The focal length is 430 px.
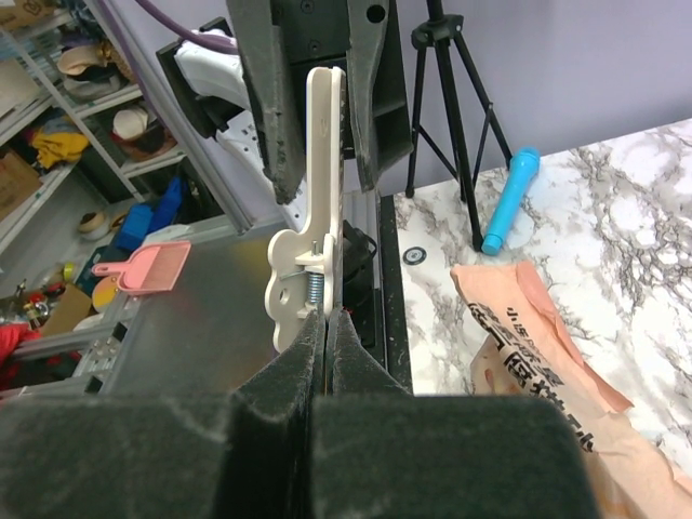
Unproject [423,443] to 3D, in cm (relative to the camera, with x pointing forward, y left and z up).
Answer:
(3.2, -0.6, -1.4)

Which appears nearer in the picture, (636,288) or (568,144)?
(636,288)

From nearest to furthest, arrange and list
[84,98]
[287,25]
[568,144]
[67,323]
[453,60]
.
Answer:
[287,25] < [453,60] < [568,144] < [67,323] < [84,98]

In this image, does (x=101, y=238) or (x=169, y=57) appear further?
(x=101, y=238)

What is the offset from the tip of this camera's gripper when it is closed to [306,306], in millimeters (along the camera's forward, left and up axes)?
(11, 10, 3)

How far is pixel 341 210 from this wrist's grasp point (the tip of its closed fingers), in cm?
4.0

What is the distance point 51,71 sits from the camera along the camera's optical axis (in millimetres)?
2131

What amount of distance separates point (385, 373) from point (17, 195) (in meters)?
2.563

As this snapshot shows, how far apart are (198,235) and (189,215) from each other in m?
1.579

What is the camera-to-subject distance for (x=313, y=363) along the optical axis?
96 mm

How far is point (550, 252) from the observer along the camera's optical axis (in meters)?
0.628

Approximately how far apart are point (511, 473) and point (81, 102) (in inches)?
107.69

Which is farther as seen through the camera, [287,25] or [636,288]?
[636,288]

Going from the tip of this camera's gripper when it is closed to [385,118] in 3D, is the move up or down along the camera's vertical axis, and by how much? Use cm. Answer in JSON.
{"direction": "up", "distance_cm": 9.2}

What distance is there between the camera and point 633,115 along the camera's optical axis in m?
0.761

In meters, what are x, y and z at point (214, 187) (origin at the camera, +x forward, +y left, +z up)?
(0.852, 0.270, 0.149)

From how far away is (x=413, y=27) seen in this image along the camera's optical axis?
2.032ft

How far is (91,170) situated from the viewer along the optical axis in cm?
269.6

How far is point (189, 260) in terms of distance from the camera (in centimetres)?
92.3

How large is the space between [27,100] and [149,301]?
2.033m

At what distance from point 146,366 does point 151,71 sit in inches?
19.45

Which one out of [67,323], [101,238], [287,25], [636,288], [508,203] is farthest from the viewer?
[101,238]

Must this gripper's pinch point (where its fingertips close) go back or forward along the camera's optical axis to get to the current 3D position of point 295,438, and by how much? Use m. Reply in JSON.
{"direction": "back", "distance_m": 0.094}

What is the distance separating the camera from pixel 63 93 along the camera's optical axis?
2.192 metres

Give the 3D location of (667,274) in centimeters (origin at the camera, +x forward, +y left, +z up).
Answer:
(54.5, -41.4, -1.6)

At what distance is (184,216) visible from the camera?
240.0 centimetres

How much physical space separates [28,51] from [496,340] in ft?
8.650
